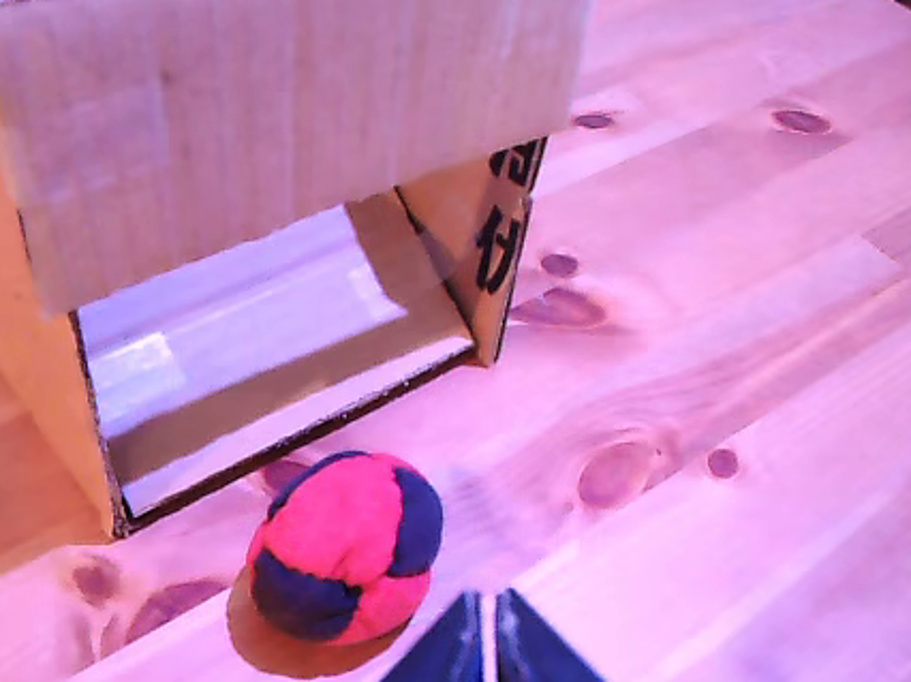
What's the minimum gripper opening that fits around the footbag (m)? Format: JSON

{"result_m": 0.049}

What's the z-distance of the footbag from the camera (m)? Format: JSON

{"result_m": 0.258}

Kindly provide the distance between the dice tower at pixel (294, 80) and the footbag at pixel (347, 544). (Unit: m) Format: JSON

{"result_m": 0.118}

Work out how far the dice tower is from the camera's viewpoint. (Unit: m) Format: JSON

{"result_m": 0.212}

